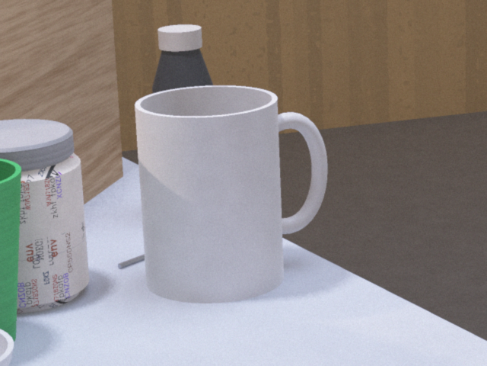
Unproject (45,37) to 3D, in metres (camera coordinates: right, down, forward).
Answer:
(-0.135, -0.099, 1.047)

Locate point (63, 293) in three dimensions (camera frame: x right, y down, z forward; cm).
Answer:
(-10.7, 6.6, 91.1)

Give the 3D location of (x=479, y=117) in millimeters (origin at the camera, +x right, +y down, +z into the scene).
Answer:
(769, -212, 4992)

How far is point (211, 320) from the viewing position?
0.883 meters

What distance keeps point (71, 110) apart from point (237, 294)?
0.813 ft

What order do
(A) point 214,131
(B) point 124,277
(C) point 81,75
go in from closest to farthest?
(A) point 214,131, (B) point 124,277, (C) point 81,75

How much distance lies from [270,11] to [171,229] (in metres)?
3.925

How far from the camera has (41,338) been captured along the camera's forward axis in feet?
2.844

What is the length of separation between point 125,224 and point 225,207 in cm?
19.0

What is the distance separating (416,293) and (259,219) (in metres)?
2.555

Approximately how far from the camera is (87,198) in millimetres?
1127

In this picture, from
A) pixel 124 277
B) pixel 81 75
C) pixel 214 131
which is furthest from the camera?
pixel 81 75

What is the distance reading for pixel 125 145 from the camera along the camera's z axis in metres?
4.769

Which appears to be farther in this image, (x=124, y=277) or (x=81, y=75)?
(x=81, y=75)

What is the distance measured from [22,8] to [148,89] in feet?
12.267

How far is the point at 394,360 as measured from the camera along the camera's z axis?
2.673ft

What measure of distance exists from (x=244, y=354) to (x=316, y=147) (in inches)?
6.84

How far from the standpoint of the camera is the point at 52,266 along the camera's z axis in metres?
0.902

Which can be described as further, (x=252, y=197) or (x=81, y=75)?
(x=81, y=75)

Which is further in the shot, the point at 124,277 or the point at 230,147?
the point at 124,277

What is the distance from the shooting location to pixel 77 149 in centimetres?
110.8

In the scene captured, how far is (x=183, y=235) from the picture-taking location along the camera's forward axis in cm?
90.3

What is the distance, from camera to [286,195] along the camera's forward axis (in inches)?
166.21
